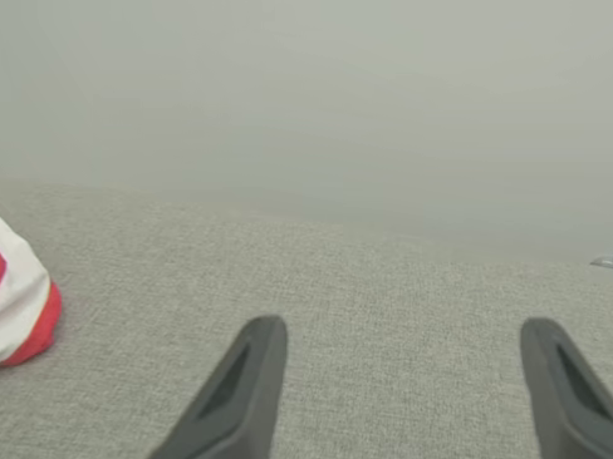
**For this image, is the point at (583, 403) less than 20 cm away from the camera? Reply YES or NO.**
YES

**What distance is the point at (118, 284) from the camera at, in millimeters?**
337 mm

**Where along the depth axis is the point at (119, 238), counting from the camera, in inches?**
15.4 in

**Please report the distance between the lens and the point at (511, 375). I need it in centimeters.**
27.8 cm

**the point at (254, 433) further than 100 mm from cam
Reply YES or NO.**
NO

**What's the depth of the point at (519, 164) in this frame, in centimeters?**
66.9 cm

